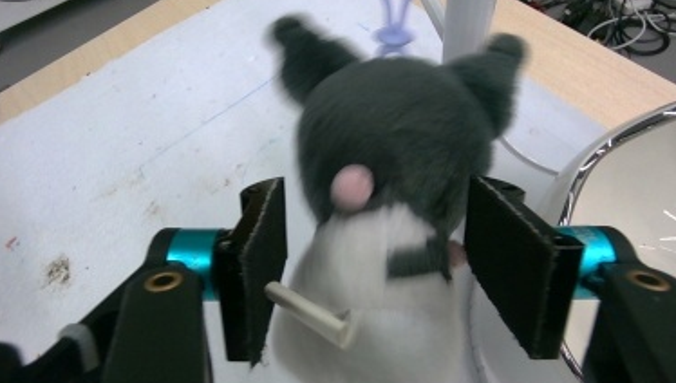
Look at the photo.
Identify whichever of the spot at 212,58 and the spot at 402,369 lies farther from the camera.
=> The spot at 212,58
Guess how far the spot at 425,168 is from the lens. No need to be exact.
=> 90 mm
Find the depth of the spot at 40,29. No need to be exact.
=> 1520 mm
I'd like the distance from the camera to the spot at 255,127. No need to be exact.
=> 291 mm
